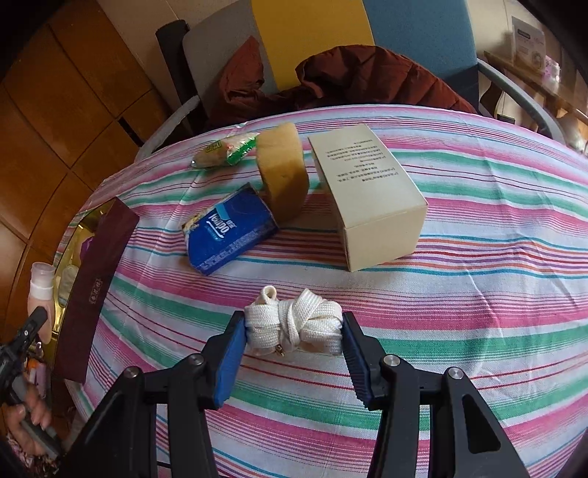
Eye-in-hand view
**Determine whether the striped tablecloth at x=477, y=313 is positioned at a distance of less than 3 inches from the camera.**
No.

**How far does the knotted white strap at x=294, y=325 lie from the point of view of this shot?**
About 4.0 inches.

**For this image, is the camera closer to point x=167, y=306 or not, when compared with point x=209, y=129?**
Yes.

